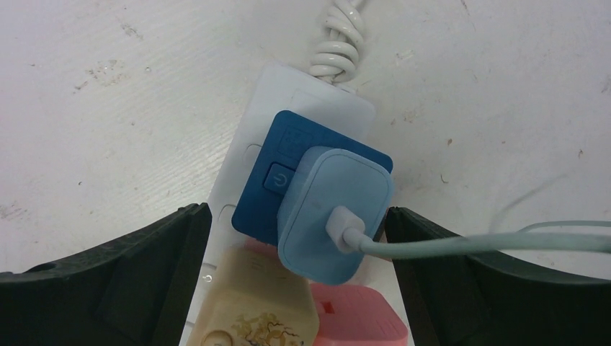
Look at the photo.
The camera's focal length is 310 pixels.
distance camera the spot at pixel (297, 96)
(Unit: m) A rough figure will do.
approximately 0.20 m
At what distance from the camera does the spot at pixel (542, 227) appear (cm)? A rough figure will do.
approximately 24 cm
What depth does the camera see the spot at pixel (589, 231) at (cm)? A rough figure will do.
approximately 25 cm
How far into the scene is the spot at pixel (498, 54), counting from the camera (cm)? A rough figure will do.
approximately 23 cm
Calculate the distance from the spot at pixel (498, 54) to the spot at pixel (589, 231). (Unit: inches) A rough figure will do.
approximately 6 in
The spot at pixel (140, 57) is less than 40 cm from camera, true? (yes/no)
yes
